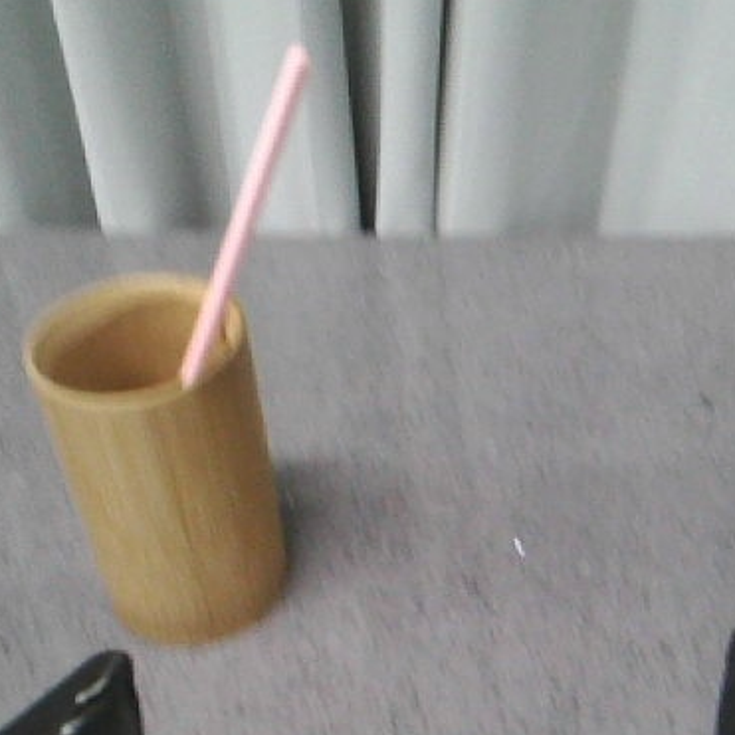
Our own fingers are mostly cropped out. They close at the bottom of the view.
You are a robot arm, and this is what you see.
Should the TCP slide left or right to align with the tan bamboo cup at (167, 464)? I'm going with left.
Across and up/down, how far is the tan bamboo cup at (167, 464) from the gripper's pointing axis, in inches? Aligning the claw with the tan bamboo cup at (167, 464) in the gripper's own frame takes 3.7 in to the left and 2.2 in down.
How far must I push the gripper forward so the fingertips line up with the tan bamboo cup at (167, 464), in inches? The tan bamboo cup at (167, 464) is 8.8 in ahead.
